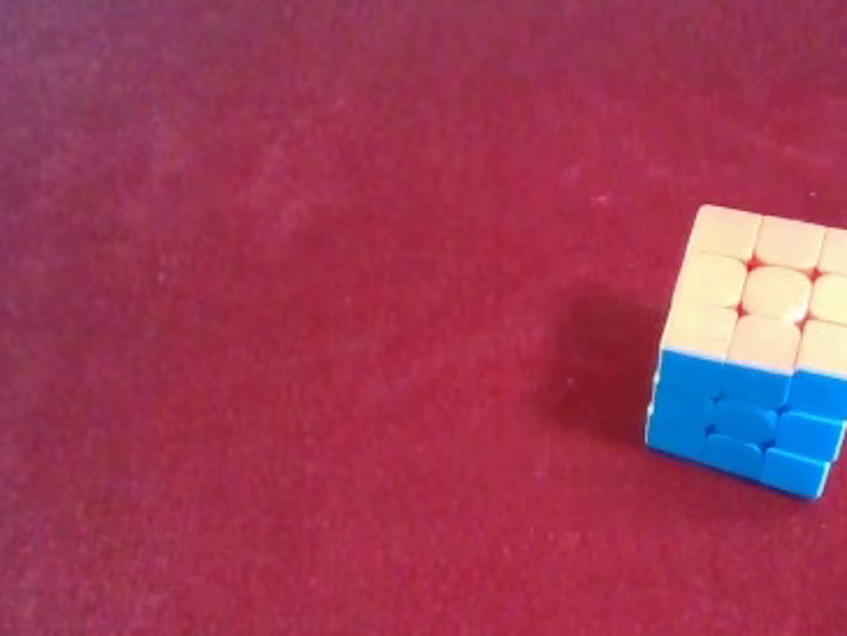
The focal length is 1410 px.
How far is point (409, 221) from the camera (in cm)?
49.4
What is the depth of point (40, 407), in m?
0.452
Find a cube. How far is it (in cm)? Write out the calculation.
Position in the image: (773, 309)
Endpoints: (736, 475), (796, 222)
Span in the image = sqrt((796 - 736)^2 + (475 - 222)^2) = 260 px
True span ≈ 7.7 cm
Distance from the camera = focal length * true span / span in the image = 1410 * 7.7 / 260 = 41.8 cm
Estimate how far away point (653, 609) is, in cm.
41.0
